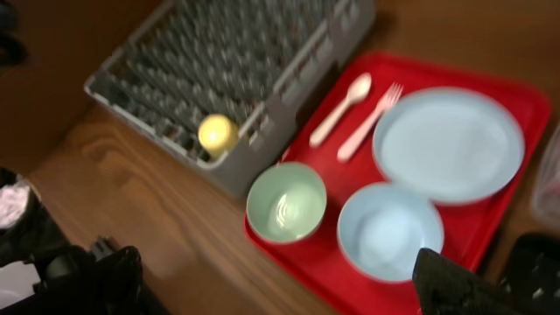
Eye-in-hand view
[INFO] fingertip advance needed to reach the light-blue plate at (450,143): 12.3 in
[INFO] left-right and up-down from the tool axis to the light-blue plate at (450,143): 9.8 in to the right and 3.3 in down
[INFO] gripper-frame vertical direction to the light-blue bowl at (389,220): down
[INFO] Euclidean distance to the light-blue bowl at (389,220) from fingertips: 13.1 in
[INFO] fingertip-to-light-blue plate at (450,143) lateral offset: 9.8 in to the right
